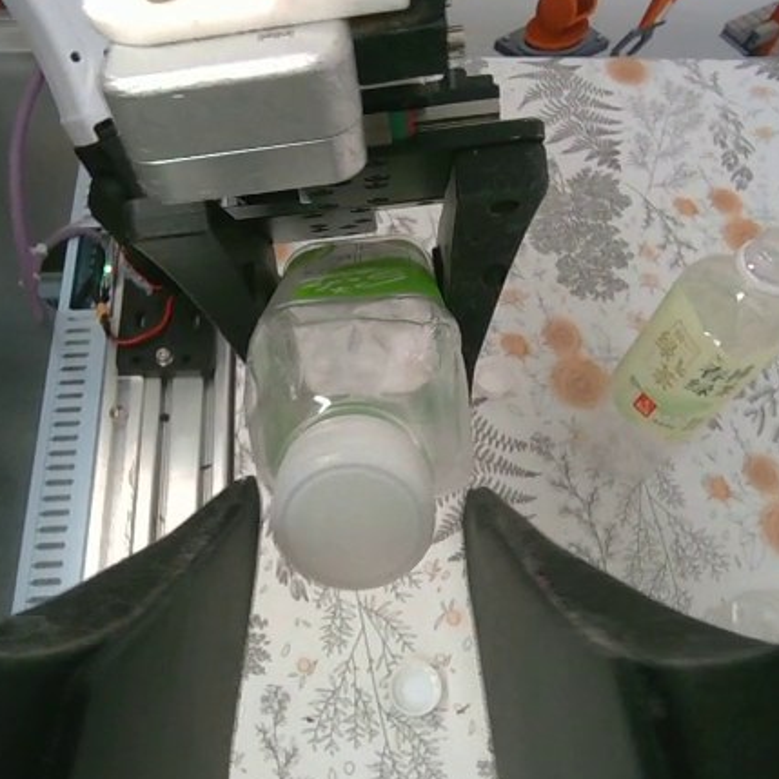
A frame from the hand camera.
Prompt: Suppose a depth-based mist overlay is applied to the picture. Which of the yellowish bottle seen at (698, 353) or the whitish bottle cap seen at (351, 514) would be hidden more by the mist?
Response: the yellowish bottle

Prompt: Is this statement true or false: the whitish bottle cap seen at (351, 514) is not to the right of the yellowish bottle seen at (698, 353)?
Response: true

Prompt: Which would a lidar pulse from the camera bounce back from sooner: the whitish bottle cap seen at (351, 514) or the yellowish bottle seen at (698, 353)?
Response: the whitish bottle cap

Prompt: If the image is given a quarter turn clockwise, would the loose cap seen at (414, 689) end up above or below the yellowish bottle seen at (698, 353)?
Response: above

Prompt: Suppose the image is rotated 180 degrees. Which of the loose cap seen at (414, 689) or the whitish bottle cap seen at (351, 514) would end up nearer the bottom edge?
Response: the whitish bottle cap

